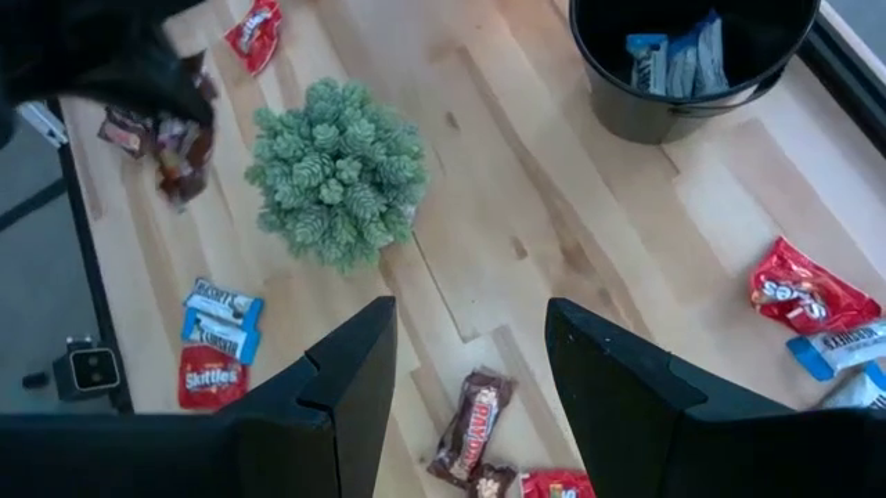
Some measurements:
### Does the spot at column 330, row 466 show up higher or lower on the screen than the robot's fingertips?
Lower

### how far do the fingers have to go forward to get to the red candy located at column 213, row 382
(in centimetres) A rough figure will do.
Around 28 cm

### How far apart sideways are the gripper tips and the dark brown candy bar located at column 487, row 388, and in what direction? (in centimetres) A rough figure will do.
3 cm right

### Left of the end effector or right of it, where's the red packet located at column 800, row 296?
Right

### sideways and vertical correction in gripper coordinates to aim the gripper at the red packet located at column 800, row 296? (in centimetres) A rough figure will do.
25 cm right, 9 cm down

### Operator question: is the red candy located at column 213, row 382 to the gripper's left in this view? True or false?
True

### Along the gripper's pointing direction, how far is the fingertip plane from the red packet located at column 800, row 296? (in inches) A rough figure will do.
Around 8 in

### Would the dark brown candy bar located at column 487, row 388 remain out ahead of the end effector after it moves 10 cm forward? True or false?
True

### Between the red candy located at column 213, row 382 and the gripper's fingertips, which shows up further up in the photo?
The gripper's fingertips

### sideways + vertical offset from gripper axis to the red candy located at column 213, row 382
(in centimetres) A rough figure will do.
24 cm left, 23 cm down

